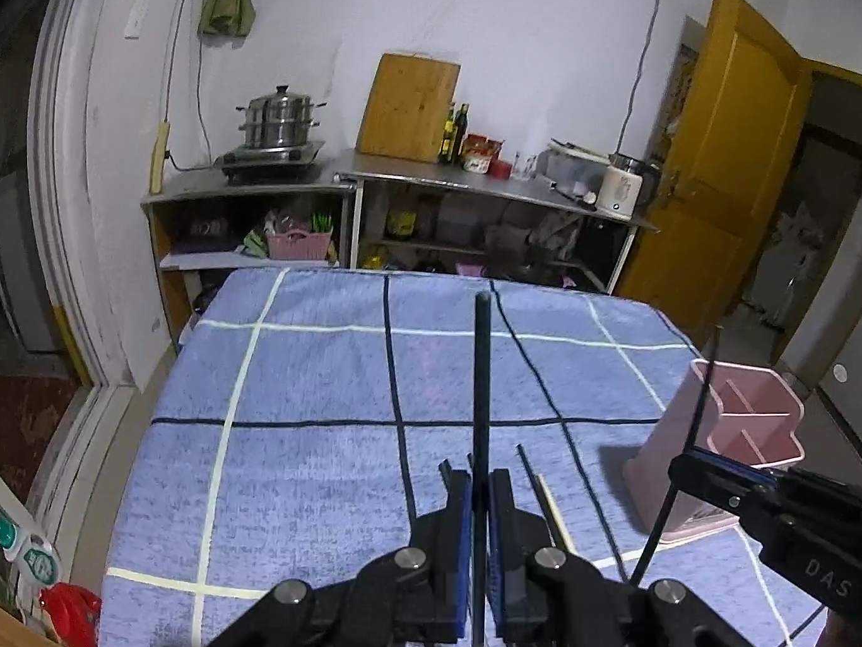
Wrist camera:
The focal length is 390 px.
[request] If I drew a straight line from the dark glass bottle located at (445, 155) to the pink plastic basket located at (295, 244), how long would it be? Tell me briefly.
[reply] About 707 mm.
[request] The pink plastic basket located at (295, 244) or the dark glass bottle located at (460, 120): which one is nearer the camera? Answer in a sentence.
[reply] The pink plastic basket is the nearer one.
